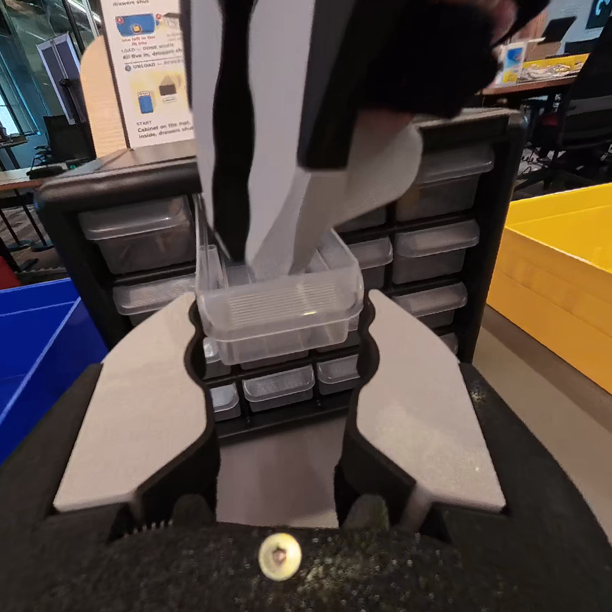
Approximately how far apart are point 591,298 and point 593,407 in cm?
8.7

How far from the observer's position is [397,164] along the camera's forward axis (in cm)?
11.5

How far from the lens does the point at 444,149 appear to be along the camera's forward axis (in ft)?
0.638

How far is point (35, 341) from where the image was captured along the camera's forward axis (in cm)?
36.0

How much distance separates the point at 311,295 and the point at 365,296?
0.073 feet

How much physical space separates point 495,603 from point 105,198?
19.3 centimetres

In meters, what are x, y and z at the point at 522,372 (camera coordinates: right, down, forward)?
(0.197, 0.062, 0.325)

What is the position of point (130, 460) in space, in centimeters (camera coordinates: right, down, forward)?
(-3.4, 3.0, 6.3)

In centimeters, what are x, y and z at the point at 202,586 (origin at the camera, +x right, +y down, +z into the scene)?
(-1.4, 3.8, 4.4)

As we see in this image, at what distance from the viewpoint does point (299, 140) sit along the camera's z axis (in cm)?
8.2

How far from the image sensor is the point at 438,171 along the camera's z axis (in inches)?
8.02

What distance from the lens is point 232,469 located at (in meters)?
0.258

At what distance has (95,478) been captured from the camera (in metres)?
0.060

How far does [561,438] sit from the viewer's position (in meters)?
0.264

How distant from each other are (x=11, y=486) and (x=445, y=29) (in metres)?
0.129

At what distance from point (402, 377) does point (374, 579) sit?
47 mm

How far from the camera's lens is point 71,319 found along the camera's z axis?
0.924ft

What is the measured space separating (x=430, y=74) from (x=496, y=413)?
0.081 metres
